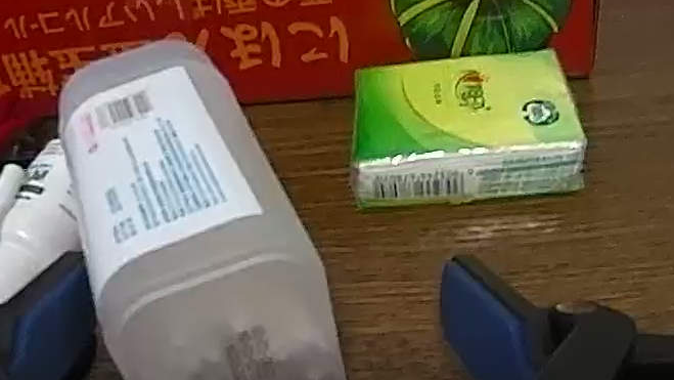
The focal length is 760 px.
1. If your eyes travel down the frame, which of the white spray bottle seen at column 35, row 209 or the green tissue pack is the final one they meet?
the white spray bottle
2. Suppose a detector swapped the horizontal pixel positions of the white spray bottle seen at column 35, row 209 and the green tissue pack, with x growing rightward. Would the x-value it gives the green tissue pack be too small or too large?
too small
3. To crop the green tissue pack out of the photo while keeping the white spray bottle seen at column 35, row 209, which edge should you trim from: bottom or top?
top
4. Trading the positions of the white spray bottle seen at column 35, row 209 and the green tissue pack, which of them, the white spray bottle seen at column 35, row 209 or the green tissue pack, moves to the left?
the green tissue pack
